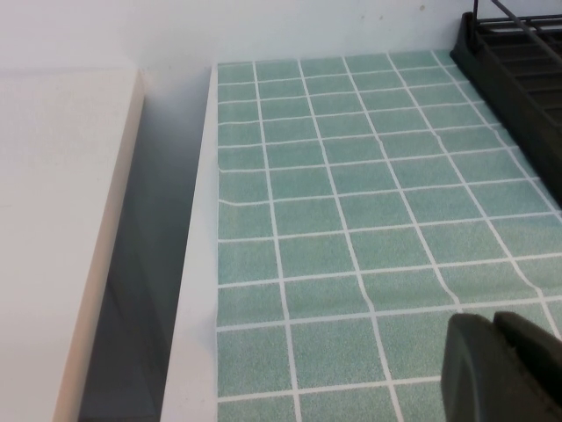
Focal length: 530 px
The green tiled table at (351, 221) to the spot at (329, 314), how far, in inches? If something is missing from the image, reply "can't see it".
Estimated: 3.5 inches.
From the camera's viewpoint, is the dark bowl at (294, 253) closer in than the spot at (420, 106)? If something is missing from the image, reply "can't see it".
can't see it
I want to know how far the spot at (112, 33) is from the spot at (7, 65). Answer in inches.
Roughly 4.6 inches in a straight line.
